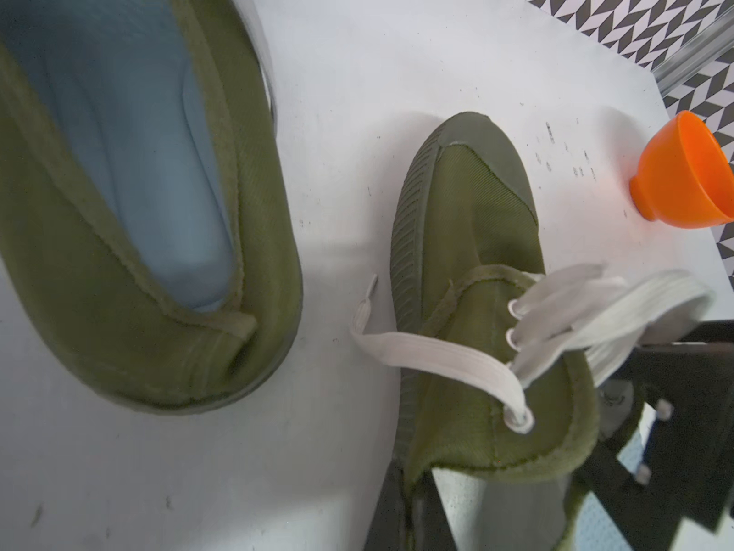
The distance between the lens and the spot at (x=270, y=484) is 12.8 cm.
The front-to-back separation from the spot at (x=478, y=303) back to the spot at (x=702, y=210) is 16.1 cm.
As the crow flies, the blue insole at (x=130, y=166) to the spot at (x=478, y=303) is 14.0 cm.
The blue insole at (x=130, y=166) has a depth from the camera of 12.1 cm.
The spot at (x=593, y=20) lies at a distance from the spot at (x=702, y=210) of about 30.2 cm.
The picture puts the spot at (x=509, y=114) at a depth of 28.3 cm.
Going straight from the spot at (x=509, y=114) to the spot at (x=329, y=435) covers 29.2 cm.
